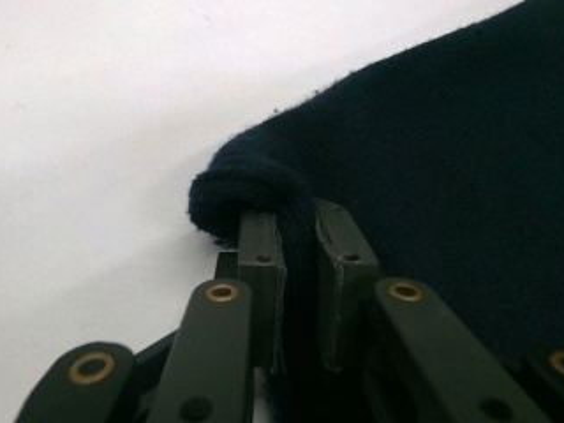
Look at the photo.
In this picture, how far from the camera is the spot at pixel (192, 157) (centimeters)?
12.8
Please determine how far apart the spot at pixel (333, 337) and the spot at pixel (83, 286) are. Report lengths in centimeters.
6.9
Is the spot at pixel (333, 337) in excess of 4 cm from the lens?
Yes.
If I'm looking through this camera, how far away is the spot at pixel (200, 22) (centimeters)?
16.6
